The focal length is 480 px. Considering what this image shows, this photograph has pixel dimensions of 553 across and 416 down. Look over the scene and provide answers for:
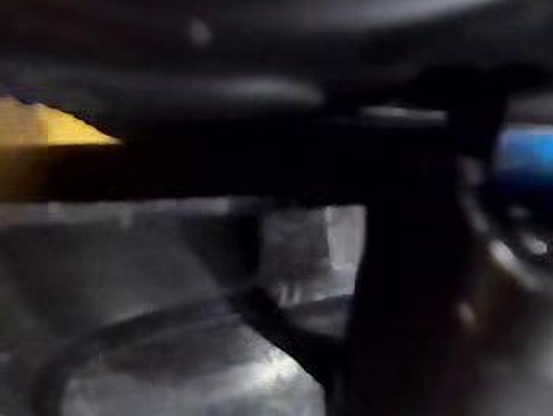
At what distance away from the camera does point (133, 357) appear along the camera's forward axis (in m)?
0.133

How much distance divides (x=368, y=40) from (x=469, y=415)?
0.041 meters

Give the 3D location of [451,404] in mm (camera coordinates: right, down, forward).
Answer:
(19, 21, 50)

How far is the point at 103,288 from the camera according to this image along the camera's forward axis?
0.365ft

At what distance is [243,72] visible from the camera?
0.056m

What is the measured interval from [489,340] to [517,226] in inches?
0.44

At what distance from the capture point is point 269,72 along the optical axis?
0.056m

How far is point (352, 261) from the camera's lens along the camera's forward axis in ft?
0.378

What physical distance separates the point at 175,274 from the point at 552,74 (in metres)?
0.087

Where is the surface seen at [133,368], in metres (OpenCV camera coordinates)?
(-0.041, 0.046, 0.134)

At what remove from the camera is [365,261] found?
6.1 centimetres

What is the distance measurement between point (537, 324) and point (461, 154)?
0.019 m

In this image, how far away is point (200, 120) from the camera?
0.230ft

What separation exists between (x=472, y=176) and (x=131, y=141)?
53 millimetres

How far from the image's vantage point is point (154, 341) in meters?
0.129

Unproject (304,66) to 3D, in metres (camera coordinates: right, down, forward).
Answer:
(0.003, -0.016, 0.056)

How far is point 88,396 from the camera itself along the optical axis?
0.465 feet
